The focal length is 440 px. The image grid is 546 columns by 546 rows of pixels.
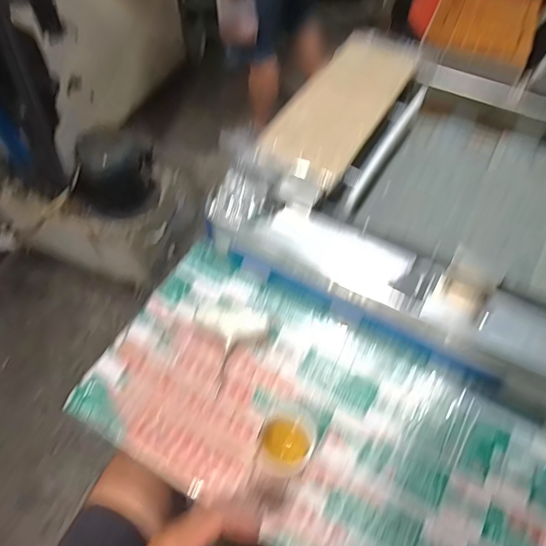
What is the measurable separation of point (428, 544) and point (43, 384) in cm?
122.7

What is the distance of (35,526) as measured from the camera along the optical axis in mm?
1170

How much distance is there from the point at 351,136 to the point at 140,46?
1359 millimetres

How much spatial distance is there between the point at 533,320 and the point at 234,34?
4.050ft

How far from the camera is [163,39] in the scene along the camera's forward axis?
6.117 feet

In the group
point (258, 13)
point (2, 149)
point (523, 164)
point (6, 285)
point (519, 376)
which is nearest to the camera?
point (519, 376)

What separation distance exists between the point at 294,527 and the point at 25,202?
4.337 ft

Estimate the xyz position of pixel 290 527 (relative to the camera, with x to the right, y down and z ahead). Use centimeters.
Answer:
(2.1, 30.0, 52.3)

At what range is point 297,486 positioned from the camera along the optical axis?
547 mm

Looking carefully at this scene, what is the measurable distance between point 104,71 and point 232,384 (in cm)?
150.9

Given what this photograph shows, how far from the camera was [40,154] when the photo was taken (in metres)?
1.204

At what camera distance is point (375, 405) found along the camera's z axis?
23.67 inches

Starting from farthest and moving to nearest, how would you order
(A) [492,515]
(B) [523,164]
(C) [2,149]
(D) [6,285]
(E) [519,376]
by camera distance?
(D) [6,285] → (C) [2,149] → (B) [523,164] → (E) [519,376] → (A) [492,515]

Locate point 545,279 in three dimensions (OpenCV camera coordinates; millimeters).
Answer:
(414, 10, 674)

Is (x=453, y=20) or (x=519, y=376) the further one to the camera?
(x=453, y=20)

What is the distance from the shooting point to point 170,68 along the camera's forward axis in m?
1.954

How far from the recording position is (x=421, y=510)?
20.90 inches

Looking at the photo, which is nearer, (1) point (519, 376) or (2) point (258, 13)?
(1) point (519, 376)

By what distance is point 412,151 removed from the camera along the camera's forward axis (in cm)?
85.6

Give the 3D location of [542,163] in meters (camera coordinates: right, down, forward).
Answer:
(0.494, -0.201, 0.813)

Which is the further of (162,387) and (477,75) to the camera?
(477,75)

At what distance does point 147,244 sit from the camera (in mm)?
1387

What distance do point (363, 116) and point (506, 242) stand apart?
1.105 feet
